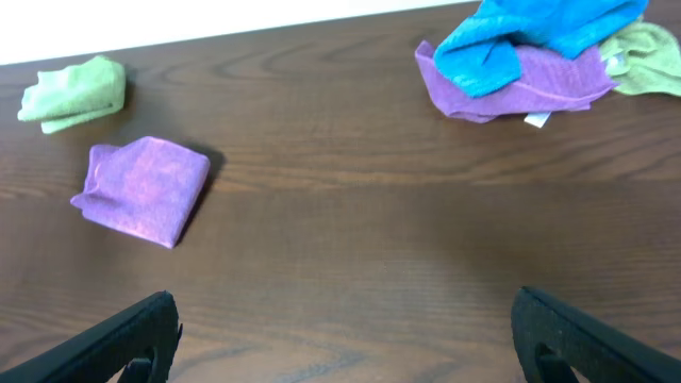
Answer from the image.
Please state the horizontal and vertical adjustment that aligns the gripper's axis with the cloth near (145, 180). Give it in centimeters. left by 23.7 centimeters, then down by 9.3 centimeters
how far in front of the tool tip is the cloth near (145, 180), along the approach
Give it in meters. roughly 0.314 meters
